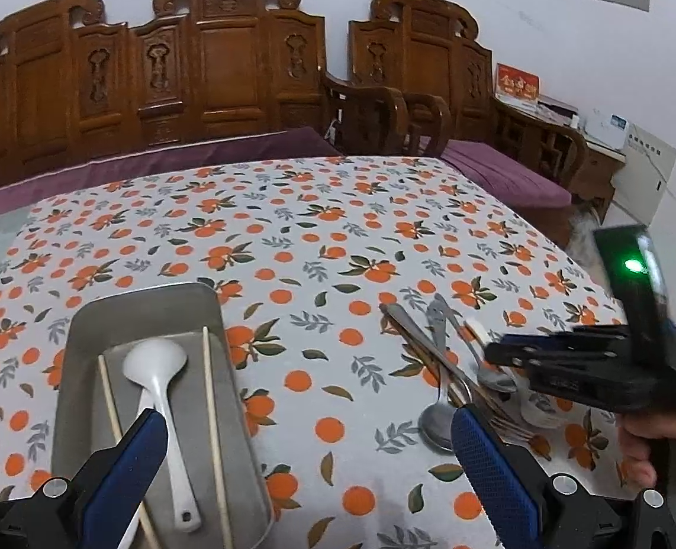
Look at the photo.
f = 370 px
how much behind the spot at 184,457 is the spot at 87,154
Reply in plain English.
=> The front-to-back separation from the spot at 184,457 back to the spot at 87,154 is 78.7 centimeters.
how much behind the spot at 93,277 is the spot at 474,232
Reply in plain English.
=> The front-to-back separation from the spot at 93,277 back to the spot at 474,232 is 16.4 centimeters.
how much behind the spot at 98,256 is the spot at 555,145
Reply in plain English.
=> The front-to-back separation from the spot at 98,256 back to the spot at 555,145 is 79.9 centimeters.
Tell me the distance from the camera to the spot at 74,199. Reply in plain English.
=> The depth at the spot at 74,199 is 50.6 centimeters.
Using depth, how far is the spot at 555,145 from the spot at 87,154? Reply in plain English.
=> The distance from the spot at 555,145 to the spot at 87,154 is 171.5 centimeters.
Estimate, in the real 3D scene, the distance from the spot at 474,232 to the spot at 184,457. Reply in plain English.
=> Straight-line distance, the spot at 474,232 to the spot at 184,457: 46.8 centimeters.
